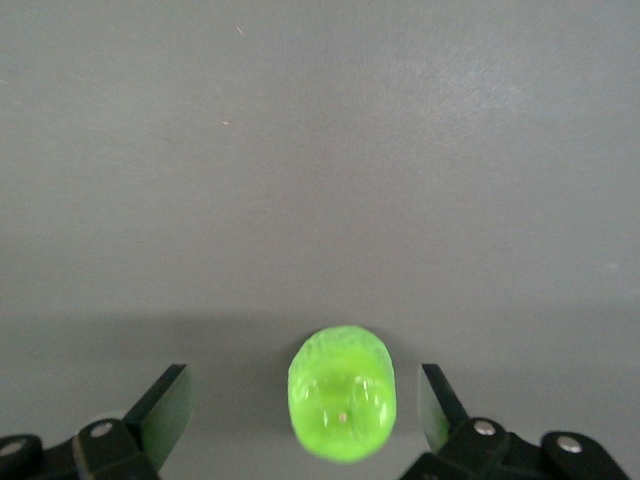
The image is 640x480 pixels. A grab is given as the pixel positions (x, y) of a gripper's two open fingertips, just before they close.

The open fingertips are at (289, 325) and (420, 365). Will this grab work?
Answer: No

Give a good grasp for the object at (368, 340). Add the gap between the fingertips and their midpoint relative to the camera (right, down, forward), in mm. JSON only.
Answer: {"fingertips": [[271, 392], [409, 386]], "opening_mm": 88, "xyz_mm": [11, 93, 244]}

